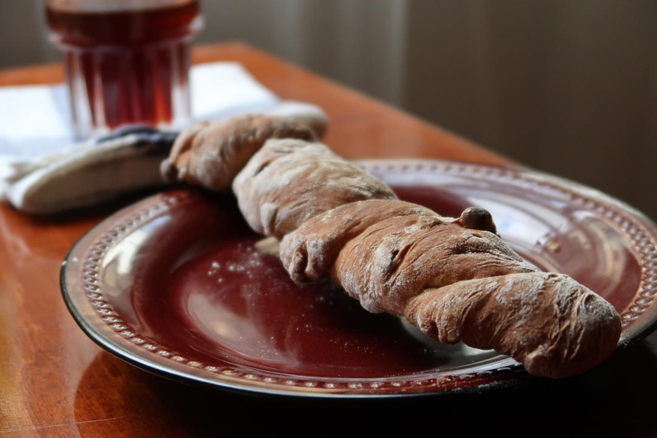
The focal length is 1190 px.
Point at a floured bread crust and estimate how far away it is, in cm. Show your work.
Pixel: (399, 250)
Edges: (179, 139), (606, 356)
Size in the image = √((606 - 179)² + (356 - 139)²) = 479 px
True size ≈ 23.0 cm
Depth = focal length · true size / size in the image = 1190 · 23.0 / 479 = 57.1 cm
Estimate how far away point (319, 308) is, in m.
0.623
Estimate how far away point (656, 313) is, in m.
0.561
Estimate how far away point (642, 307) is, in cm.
57.4
